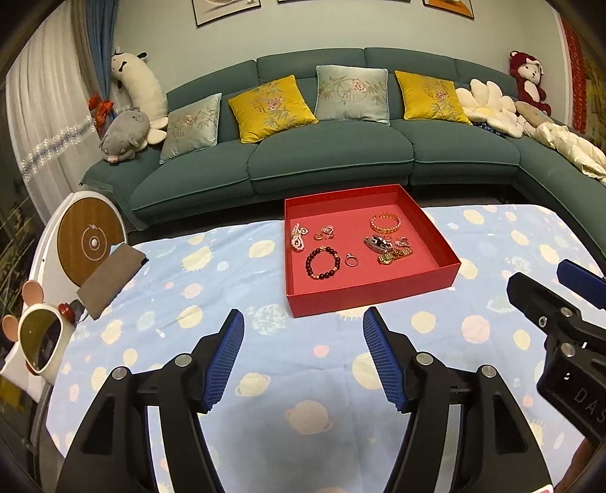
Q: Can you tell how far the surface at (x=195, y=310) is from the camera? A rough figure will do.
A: 14 in.
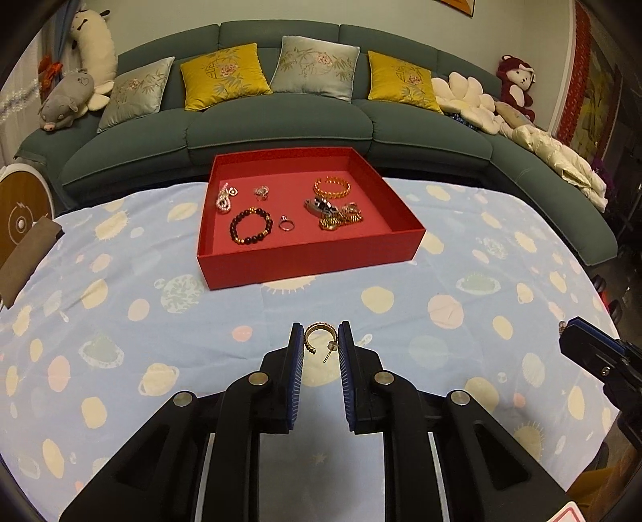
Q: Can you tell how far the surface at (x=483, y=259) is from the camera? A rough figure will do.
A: 12 in.
